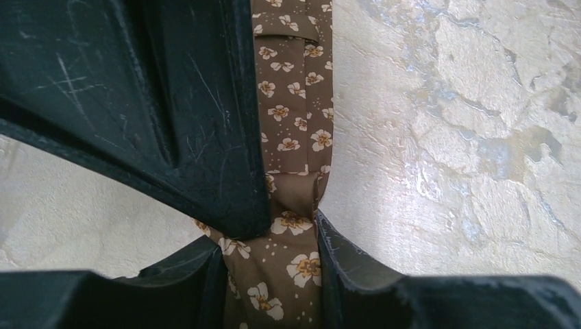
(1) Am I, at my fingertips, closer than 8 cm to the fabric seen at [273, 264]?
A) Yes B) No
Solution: A)
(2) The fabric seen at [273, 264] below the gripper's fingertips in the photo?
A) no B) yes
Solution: B)
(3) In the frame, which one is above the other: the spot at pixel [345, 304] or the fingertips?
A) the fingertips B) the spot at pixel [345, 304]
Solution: A)
